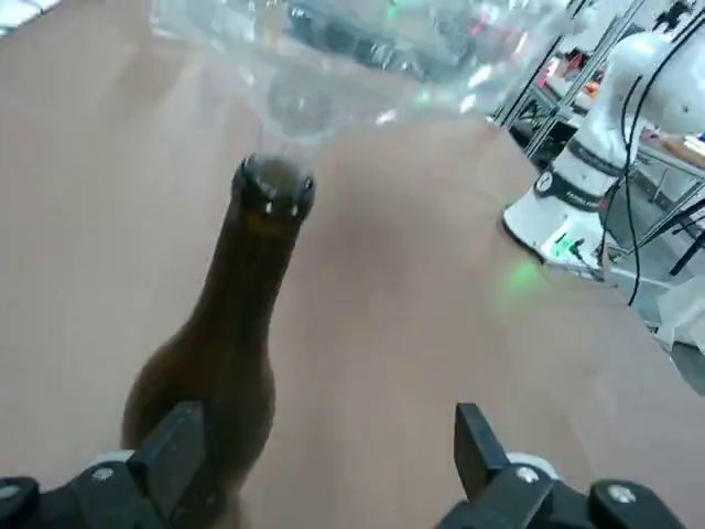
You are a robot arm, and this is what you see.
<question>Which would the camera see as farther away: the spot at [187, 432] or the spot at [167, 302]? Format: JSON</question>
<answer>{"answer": "spot at [167, 302]"}</answer>
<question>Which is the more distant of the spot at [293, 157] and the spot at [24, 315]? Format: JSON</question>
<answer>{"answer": "spot at [24, 315]"}</answer>
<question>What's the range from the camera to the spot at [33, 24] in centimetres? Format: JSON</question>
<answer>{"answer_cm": 72.4}</answer>
